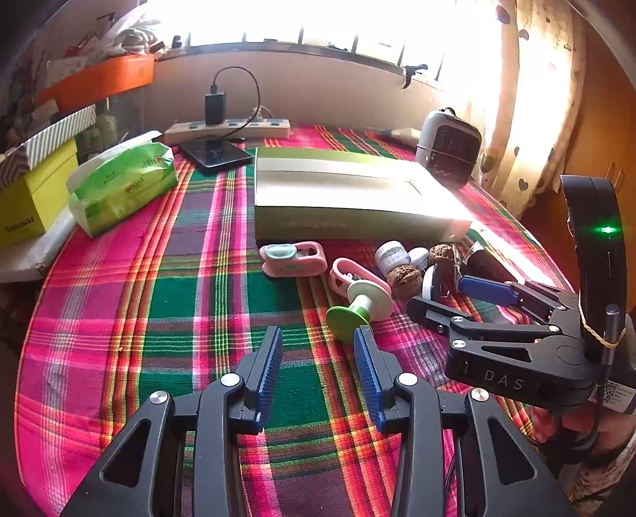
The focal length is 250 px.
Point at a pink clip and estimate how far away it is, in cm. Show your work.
Location: (301, 259)
Edge pixels: (264, 262), (325, 257)
Size in the image = √((325 − 264)² + (262 − 257)²) = 61 px
Real size ≈ 4.4 cm
Depth = focal length × real size ÷ size in the image = 250 × 4.4 ÷ 61 = 18.0 cm
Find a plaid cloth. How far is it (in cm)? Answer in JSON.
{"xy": [162, 302], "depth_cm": 15.2}
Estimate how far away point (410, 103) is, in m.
0.556
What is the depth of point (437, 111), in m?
0.311
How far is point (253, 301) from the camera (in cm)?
16.8
